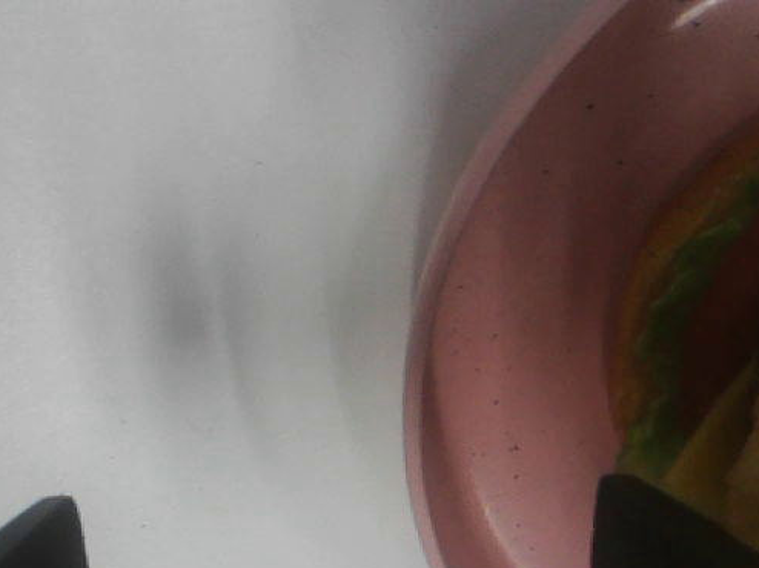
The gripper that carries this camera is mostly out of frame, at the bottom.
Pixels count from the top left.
Vertically, in the tool's frame, how far is it from the tool tip's line to the pink plate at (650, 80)?
1. 7 cm up
2. 7 cm down
Answer:
1.
How far are the tips of the gripper jaws from the burger?
1. 4 cm
2. 2 cm
3. 17 cm
4. 9 cm
Answer:
4.
How much more must the gripper move forward for its fingers to be level with the pink plate?
1. 3 cm
2. 6 cm
Answer:
2.
Identify whether the pink plate is left or right of the gripper in the image.
1. left
2. right
Answer:
2.
